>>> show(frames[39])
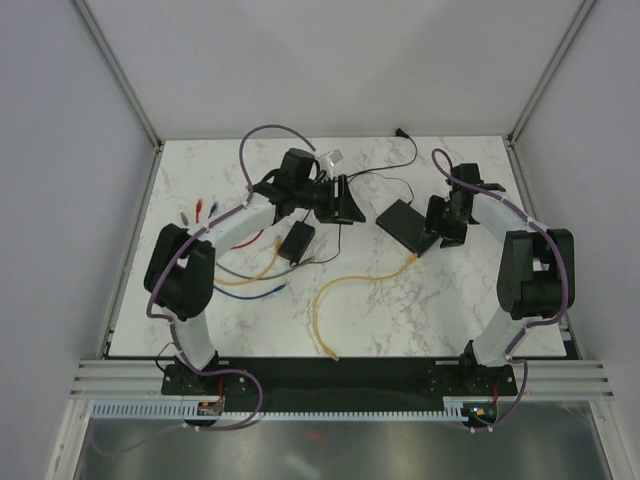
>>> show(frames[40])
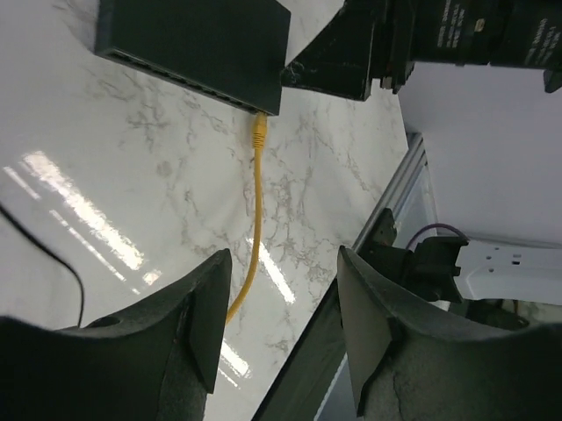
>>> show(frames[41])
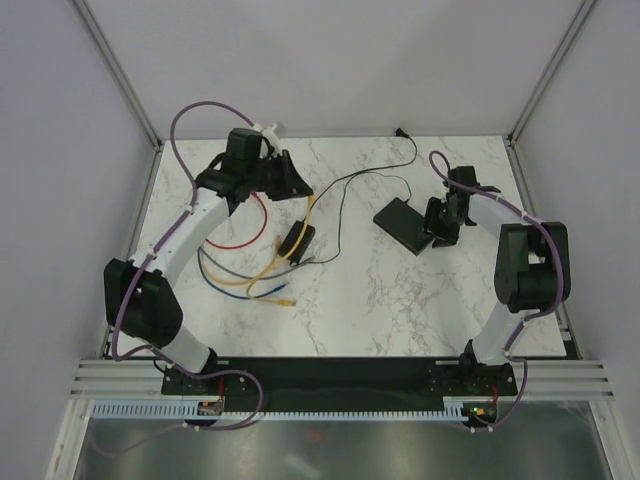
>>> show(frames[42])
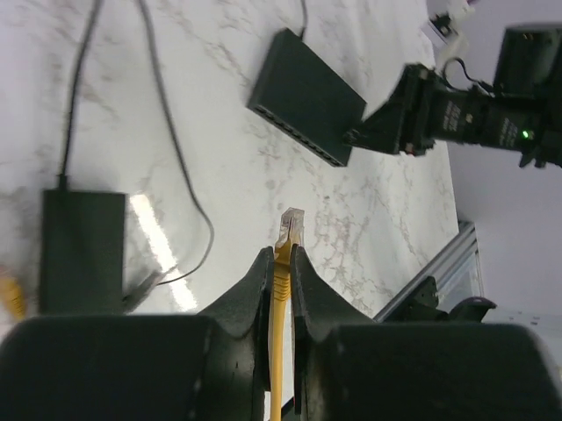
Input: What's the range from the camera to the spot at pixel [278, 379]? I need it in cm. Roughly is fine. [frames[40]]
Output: 42 cm
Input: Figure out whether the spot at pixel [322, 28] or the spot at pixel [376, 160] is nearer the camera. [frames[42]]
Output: the spot at pixel [322, 28]
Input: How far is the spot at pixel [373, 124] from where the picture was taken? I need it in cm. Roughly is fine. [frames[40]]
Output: 54 cm
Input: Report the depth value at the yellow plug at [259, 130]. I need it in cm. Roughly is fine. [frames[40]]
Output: 33 cm
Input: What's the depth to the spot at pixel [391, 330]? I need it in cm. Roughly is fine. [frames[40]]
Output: 7 cm
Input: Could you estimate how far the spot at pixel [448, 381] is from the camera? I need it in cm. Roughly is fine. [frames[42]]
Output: 3 cm
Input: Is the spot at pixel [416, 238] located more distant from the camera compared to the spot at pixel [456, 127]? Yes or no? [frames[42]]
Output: yes
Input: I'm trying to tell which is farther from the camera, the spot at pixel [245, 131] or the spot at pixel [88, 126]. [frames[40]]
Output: the spot at pixel [245, 131]
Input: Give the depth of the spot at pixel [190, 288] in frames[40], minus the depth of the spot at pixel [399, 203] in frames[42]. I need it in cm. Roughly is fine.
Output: -50 cm
